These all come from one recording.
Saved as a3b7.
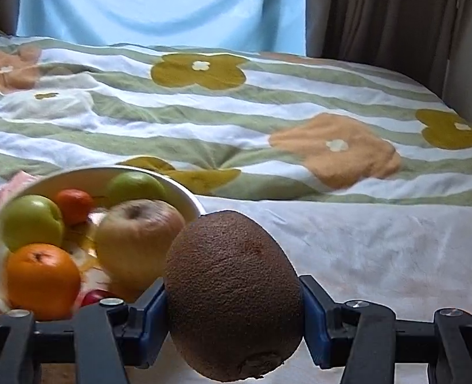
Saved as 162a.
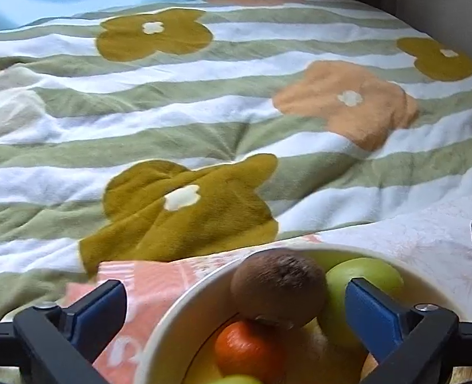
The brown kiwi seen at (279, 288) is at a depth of 0.202 m.
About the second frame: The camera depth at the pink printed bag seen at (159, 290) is 0.267 m.
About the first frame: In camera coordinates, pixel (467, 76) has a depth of 1.327 m.
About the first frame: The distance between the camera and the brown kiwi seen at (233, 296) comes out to 0.125 m.
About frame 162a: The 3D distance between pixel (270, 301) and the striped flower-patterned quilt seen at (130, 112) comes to 0.609 m.
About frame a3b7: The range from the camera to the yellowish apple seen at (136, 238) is 0.300 m.
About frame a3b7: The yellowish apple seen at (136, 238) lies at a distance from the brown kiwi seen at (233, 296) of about 0.189 m.
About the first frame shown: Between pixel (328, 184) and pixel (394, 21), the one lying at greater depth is pixel (394, 21).
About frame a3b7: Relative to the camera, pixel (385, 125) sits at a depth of 1.045 m.
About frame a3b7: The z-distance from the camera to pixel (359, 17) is 1.435 m.
